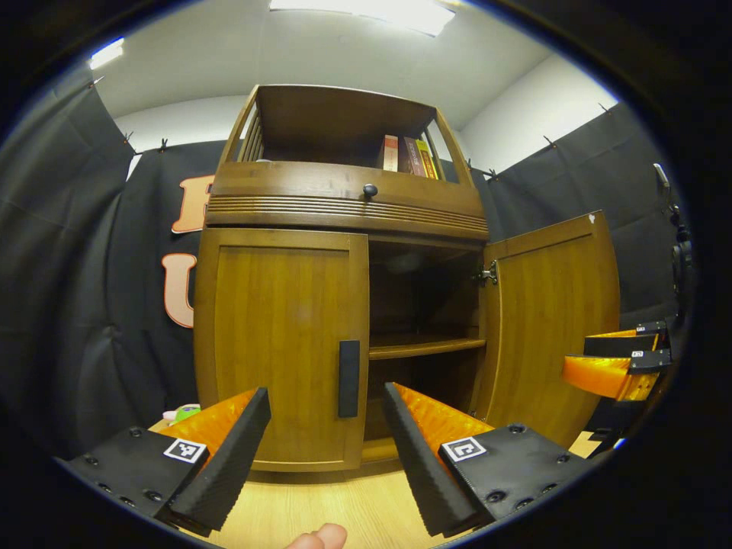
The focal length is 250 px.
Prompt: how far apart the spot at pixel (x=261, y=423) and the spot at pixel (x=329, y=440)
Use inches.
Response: 12.3

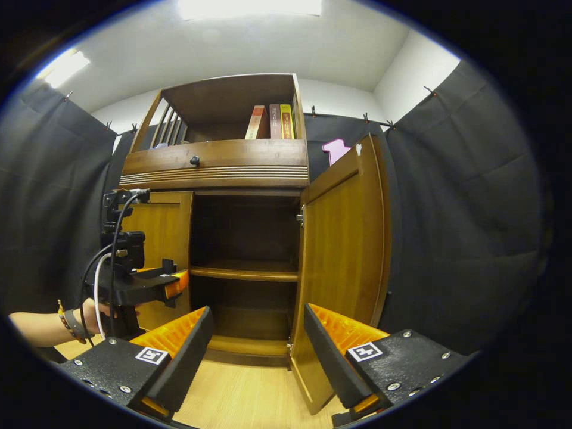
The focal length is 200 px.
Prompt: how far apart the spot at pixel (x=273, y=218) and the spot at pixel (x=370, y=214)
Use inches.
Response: 26.3

